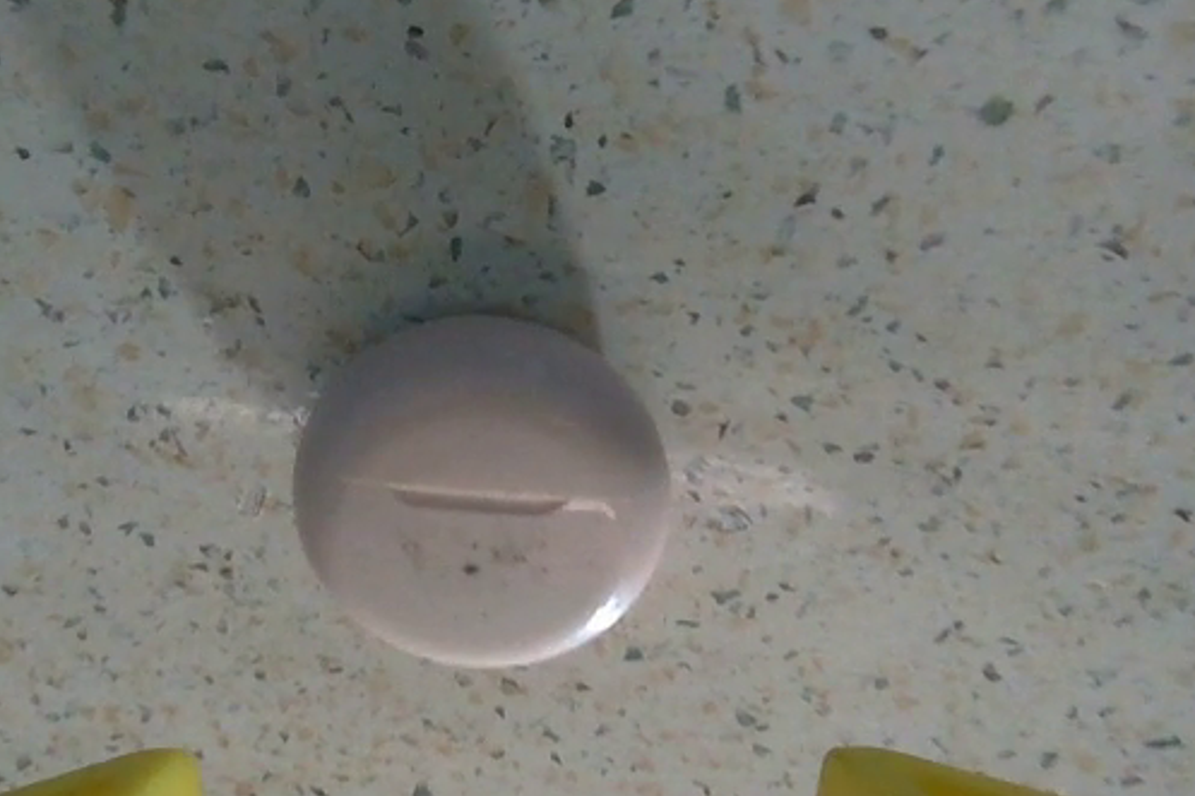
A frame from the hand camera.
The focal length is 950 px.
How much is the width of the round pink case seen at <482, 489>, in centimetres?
Maybe 4.9 cm.

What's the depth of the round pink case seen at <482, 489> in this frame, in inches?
Looks like 4.6 in.

